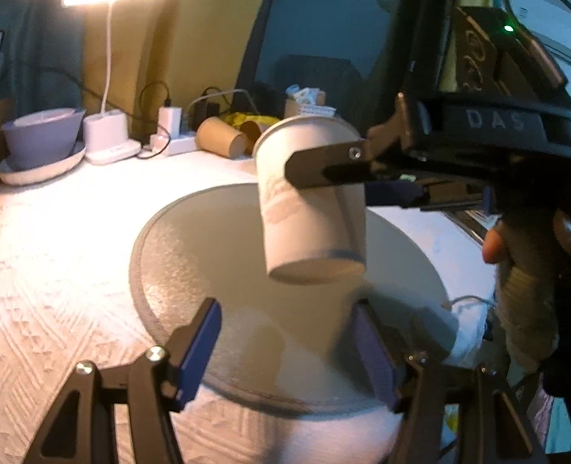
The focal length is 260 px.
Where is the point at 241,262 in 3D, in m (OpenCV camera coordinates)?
(-0.036, 0.025, 0.213)

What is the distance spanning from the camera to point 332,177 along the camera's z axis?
0.350 ft

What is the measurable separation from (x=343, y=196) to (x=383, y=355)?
7.3 centimetres

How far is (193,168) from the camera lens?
1.271 ft

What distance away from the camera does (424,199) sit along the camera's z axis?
0.501ft

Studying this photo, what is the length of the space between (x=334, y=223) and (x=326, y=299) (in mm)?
100

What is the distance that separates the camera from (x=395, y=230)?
1.073ft

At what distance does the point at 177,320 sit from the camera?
0.150 metres

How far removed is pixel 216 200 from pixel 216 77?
1.130ft

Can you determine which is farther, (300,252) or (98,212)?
(98,212)

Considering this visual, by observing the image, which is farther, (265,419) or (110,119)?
(110,119)

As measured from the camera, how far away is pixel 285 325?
0.546 feet

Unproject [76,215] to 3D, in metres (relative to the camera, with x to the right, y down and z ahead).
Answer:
(-0.225, -0.020, 0.213)

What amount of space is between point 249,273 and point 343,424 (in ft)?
0.430

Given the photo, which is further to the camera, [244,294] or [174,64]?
[174,64]

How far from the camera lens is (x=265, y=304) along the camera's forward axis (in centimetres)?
17.9

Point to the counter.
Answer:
(53, 262)

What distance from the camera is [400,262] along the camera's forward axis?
0.851 feet
